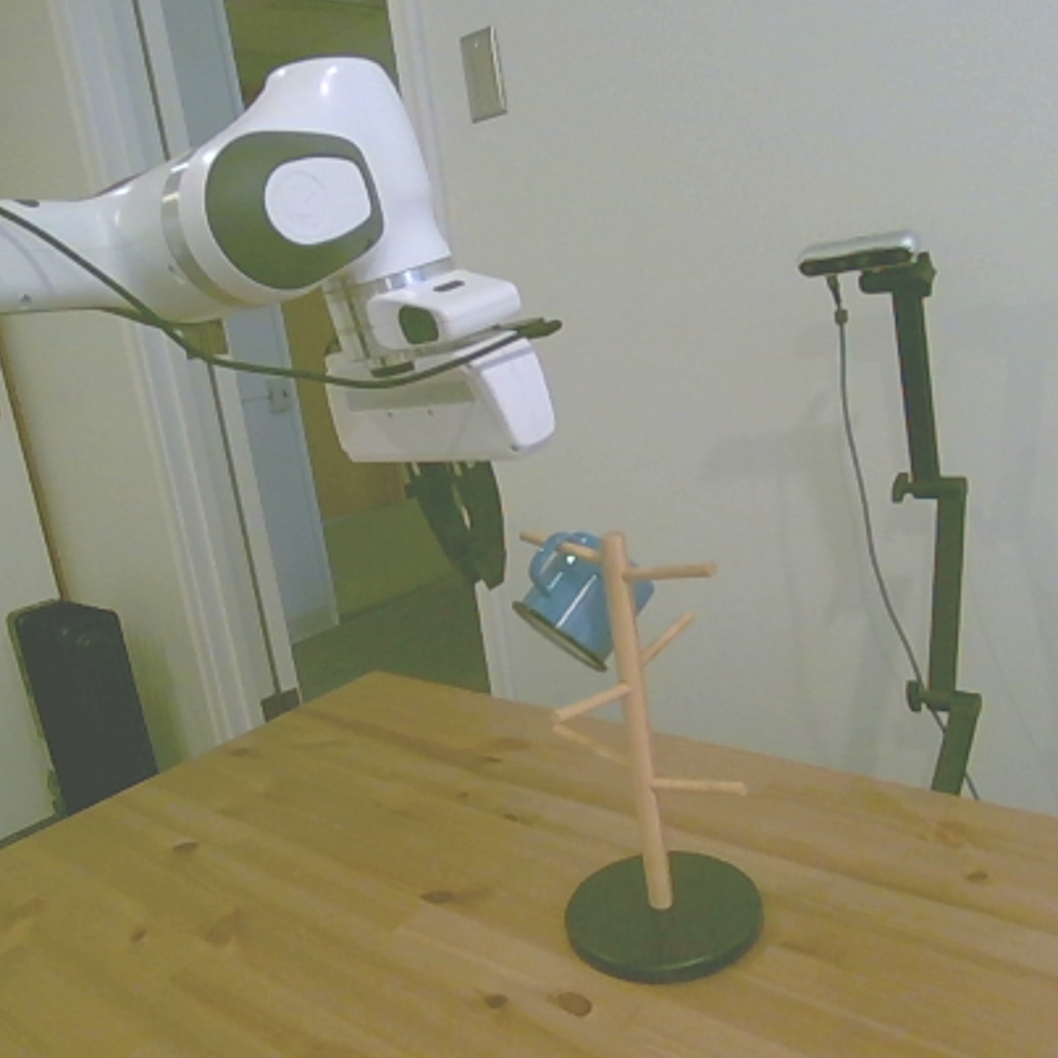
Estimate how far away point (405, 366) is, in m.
0.663
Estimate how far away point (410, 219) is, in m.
0.636
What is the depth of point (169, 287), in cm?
60.8
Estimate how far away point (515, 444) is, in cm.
63.0
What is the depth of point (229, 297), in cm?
59.3
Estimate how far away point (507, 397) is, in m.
0.620
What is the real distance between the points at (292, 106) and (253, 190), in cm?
7.4
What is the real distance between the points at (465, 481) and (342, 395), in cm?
12.3
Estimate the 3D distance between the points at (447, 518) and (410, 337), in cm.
14.6
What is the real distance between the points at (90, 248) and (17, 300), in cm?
5.8
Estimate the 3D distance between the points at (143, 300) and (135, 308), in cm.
1.0
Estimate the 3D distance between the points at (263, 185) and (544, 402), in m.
0.203
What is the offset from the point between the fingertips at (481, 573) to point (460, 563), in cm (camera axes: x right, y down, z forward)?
-1.5, -0.8, -0.4
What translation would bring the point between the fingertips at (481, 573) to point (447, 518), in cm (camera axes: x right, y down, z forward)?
-2.3, -3.9, -1.4
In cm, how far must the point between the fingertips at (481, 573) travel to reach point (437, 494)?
6.6
